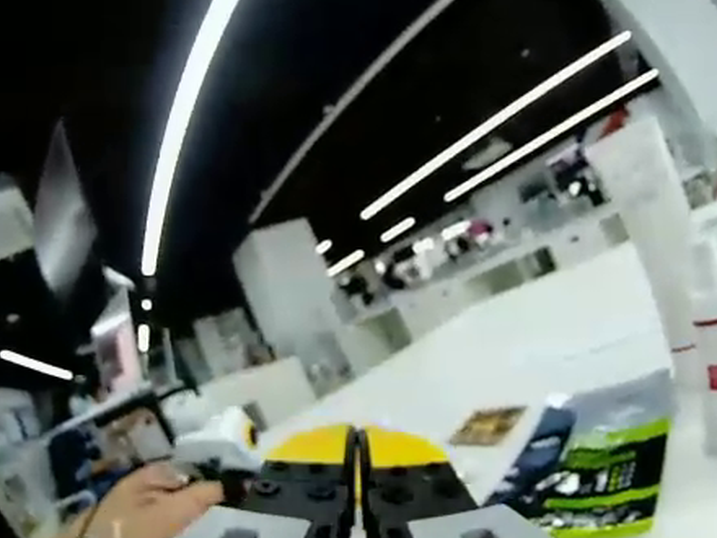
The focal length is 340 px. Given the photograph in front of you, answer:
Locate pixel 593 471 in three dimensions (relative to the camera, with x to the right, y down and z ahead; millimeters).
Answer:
(150, 129, 153)

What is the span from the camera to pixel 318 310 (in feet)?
14.193

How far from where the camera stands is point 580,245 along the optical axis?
187.3cm

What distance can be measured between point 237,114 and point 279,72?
0.566 meters

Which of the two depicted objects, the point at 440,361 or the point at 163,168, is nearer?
the point at 440,361

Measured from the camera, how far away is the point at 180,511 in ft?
0.617

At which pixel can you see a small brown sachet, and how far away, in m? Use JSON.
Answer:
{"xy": [488, 424], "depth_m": 0.312}

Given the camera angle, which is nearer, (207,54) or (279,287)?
(207,54)

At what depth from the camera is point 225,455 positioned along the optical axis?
0.760 ft

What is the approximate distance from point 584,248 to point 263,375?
7.235ft

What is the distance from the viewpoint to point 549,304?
2.203 feet

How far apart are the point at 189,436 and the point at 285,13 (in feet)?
8.545

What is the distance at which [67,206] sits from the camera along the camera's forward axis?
2.060ft

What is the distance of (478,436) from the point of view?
29.9 cm

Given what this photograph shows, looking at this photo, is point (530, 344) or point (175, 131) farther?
point (175, 131)

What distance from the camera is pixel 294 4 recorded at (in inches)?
73.48

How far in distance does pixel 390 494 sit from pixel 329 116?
3341mm

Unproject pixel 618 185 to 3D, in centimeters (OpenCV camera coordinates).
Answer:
(17.3, -5.7, 17.8)
